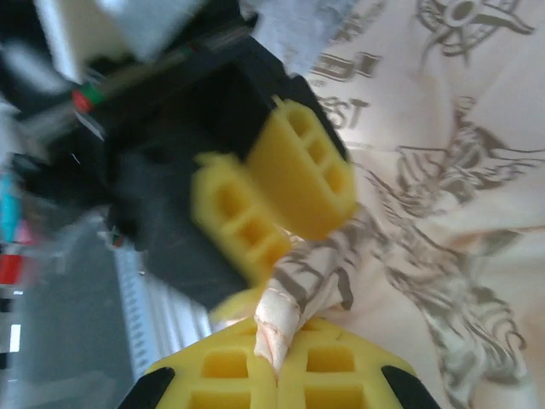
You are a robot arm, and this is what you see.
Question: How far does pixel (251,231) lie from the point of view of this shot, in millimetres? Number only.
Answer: 95

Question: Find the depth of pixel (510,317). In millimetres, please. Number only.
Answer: 177

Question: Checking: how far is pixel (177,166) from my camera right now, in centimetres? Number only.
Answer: 8.7

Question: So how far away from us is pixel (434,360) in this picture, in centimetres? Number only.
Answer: 19.4

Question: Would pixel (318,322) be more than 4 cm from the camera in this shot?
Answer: Yes.

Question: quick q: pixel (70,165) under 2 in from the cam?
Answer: No.

